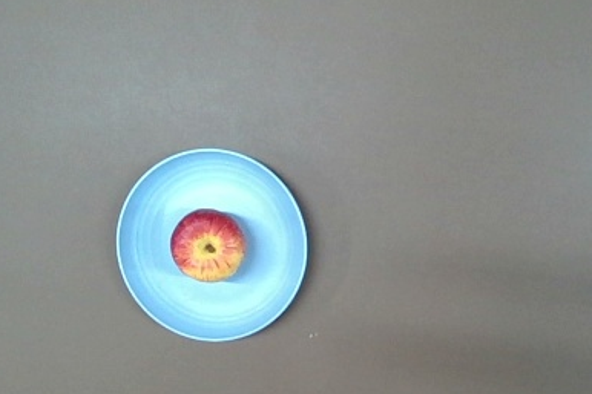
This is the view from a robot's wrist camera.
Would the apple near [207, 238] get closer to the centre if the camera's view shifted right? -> No
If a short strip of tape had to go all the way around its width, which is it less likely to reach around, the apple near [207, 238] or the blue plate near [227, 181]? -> The blue plate
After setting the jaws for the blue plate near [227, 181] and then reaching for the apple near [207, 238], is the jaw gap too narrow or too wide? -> Too wide
